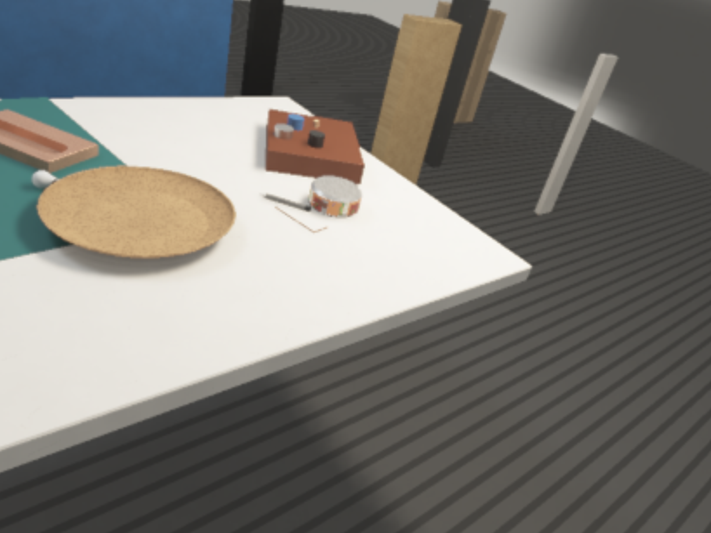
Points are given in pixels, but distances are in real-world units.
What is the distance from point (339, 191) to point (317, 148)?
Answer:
Roughly 15.7 cm
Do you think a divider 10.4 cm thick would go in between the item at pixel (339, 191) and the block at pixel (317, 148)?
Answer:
No
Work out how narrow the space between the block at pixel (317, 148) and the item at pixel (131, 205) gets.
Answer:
Roughly 15.0 cm
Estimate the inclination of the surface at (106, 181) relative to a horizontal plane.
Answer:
Roughly 31 deg
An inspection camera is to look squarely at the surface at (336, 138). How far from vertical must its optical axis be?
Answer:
Roughly 0 deg
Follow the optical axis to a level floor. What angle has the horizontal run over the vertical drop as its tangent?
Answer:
Roughly 58 deg
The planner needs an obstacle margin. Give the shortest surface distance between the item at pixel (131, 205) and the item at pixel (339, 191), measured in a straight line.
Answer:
Roughly 13.5 cm
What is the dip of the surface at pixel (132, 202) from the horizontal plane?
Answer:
Roughly 0 deg
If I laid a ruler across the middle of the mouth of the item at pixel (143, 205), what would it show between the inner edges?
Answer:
Roughly 23.1 cm
